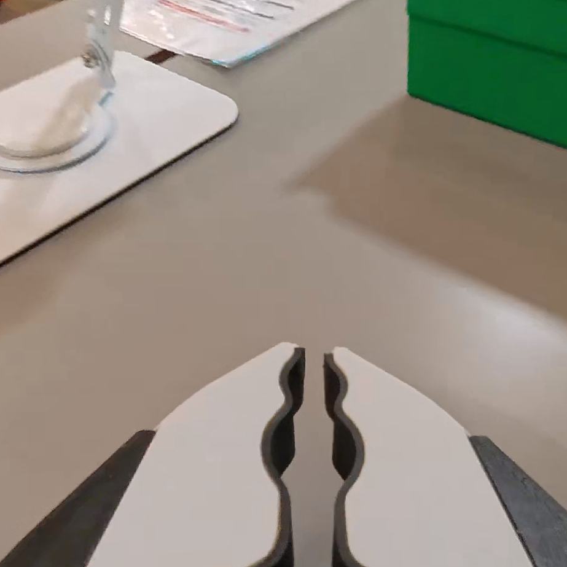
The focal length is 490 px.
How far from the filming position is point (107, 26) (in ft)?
1.265

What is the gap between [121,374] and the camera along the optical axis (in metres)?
0.232

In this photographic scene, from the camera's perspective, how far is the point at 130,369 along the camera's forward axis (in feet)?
0.765

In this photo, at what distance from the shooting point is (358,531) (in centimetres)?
6.8

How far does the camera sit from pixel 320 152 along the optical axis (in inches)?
13.90

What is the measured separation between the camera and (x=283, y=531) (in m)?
0.069

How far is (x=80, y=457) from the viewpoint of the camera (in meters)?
0.201

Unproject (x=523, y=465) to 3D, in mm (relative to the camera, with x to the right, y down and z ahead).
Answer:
(96, 73, 181)

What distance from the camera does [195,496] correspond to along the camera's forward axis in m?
0.077

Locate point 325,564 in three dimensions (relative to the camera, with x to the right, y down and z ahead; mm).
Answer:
(15, 102, 160)

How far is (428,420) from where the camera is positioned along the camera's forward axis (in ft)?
0.307

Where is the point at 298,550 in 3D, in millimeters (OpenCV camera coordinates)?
(5, 99, 165)
